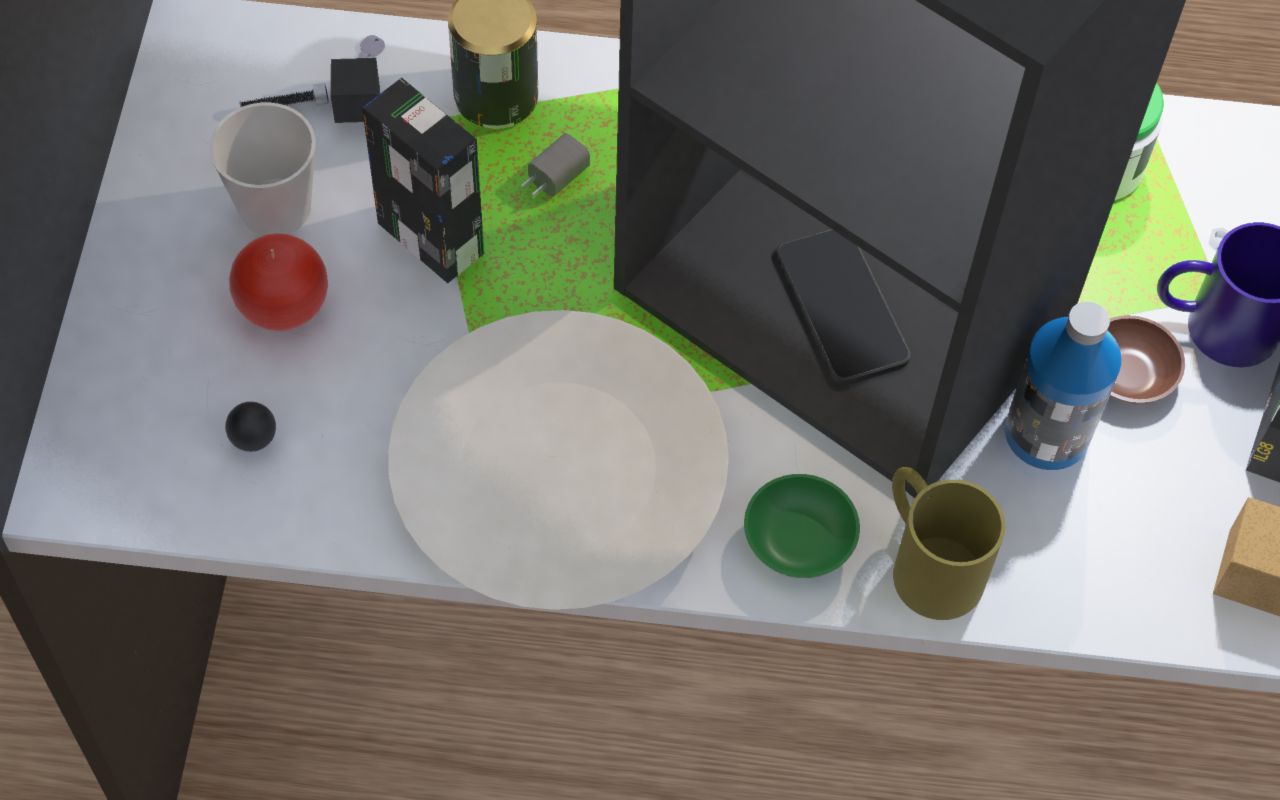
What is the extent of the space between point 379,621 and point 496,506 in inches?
33.29

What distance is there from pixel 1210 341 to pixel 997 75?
1.120 feet

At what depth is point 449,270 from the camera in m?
1.862

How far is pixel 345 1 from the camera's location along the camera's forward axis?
3.028 metres

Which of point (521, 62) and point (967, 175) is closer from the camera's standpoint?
point (967, 175)

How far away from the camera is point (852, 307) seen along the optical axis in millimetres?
1851

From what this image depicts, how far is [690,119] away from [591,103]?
14.51 inches

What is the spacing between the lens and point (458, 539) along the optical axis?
1.745 metres

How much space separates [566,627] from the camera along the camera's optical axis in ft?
8.460

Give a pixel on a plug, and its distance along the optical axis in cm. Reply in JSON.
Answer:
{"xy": [557, 165], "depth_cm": 190.5}

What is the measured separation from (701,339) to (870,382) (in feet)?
0.465

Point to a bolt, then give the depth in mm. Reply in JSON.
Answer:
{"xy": [294, 98], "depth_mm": 1955}

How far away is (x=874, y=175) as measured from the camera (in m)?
1.597

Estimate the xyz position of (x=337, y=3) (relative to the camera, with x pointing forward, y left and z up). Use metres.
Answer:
(3.026, 0.406, 0.532)

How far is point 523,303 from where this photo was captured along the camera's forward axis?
6.131 feet

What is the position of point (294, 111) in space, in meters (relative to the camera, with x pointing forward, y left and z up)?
(1.851, 0.284, 0.237)

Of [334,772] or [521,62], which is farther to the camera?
[334,772]

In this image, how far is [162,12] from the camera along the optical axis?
2.014 metres

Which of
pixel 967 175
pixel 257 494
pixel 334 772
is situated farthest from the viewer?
pixel 334 772
